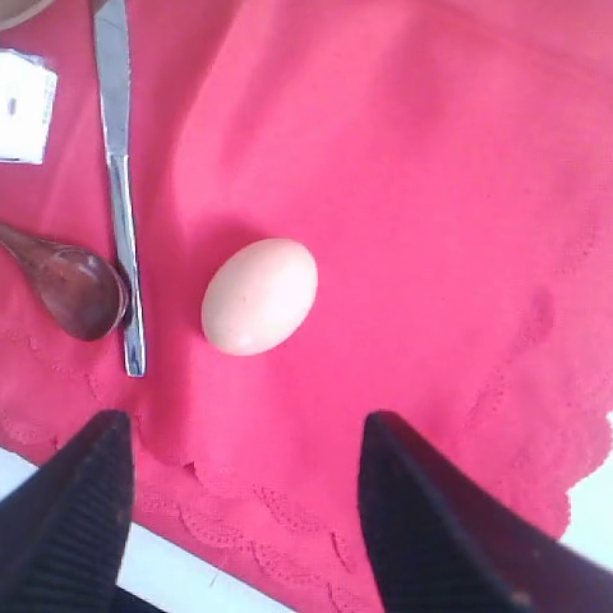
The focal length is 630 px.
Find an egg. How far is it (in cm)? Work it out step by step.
Location: (259, 299)
Endpoints: (212, 344), (307, 249)
Apparent size = sqrt((307 - 212)**2 + (344 - 249)**2) = 134 px
True size ~ 5.7 cm
Depth = focal length * true size / apparent size = 630 * 5.7 / 134 = 26.8 cm
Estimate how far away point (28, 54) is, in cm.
30.7
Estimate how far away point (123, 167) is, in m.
0.302
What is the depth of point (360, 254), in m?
0.279
